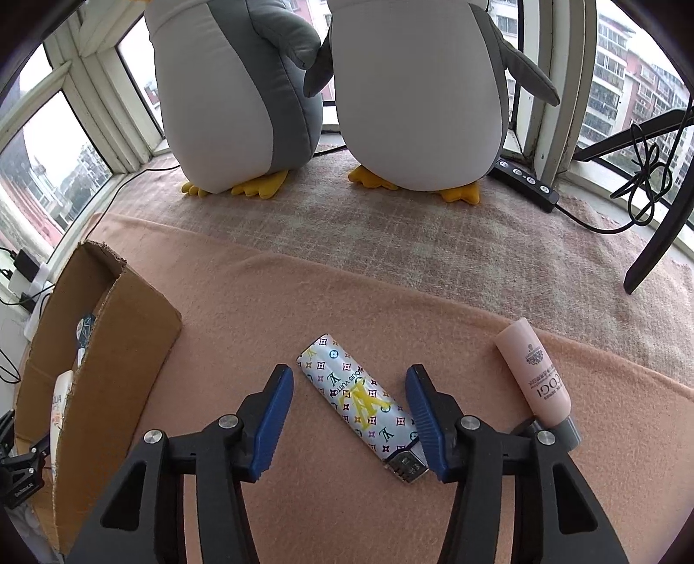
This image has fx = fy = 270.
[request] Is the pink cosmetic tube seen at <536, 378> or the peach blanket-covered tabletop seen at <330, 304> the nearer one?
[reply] Pretty sure it's the pink cosmetic tube.
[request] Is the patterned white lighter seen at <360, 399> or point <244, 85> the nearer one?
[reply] Pretty sure it's the patterned white lighter seen at <360, 399>.
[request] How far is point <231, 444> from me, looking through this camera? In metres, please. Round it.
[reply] That's 0.07 m.
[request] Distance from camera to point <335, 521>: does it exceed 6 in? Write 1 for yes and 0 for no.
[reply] 0
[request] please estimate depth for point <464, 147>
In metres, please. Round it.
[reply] 0.14 m.
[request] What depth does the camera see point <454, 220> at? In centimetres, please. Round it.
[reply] Looks like 17 cm.
